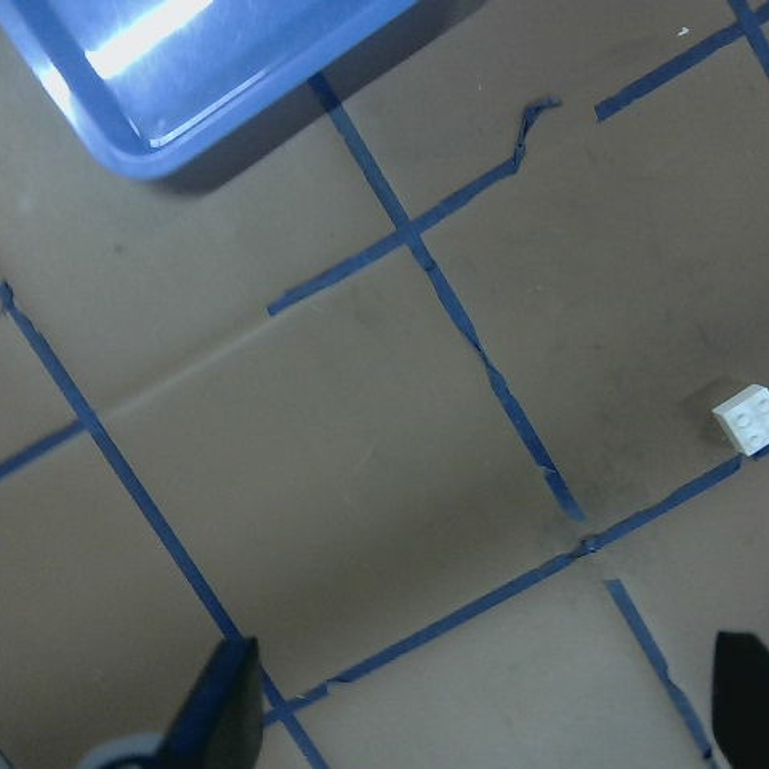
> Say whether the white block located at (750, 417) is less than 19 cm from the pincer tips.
No.
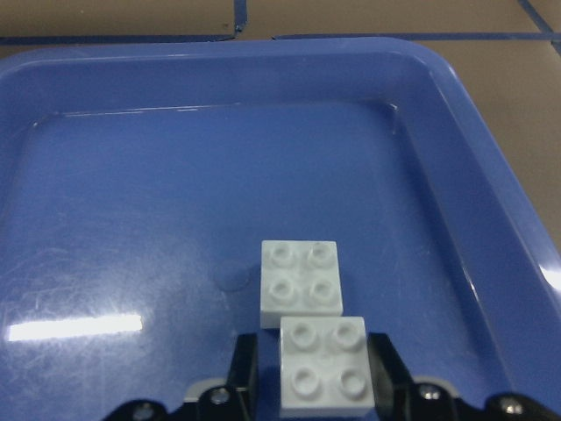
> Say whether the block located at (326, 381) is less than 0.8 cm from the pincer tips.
No.
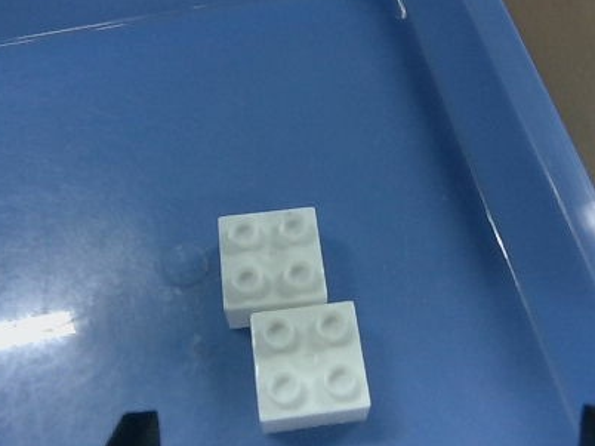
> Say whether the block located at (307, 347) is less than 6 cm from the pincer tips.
Yes.
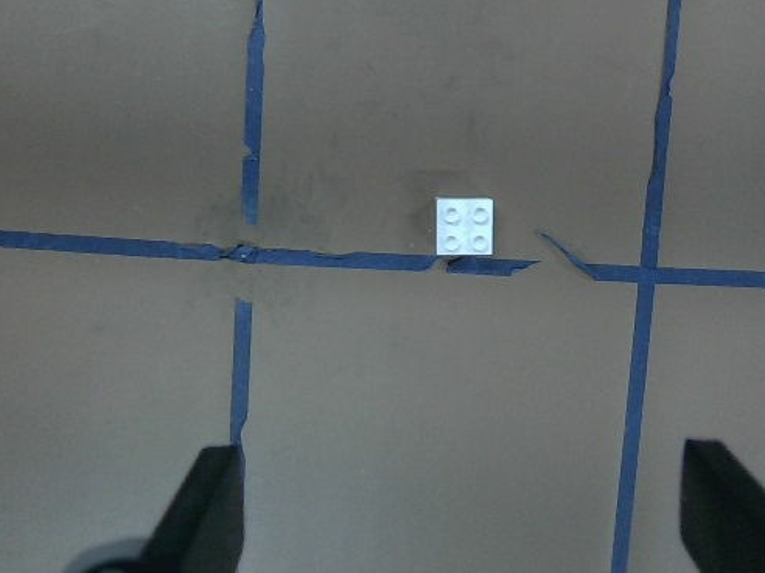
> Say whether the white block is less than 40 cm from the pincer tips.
Yes.
